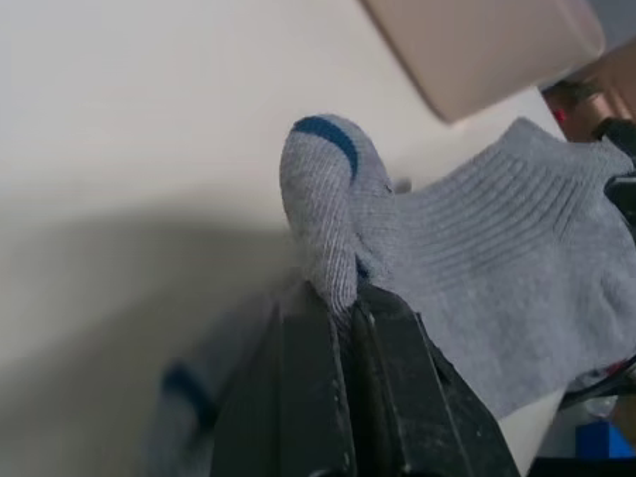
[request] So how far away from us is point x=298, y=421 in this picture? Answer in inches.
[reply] 2.5 inches
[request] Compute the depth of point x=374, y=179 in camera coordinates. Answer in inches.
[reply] 4.8 inches
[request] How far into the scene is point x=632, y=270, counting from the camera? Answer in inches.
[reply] 6.6 inches
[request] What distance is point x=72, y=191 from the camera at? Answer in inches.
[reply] 6.2 inches
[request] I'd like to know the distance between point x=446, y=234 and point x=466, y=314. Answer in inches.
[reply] 0.8 inches
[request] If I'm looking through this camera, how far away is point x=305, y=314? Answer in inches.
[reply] 3.2 inches
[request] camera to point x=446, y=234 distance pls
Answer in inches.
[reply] 5.7 inches
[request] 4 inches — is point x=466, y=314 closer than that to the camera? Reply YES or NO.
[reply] NO
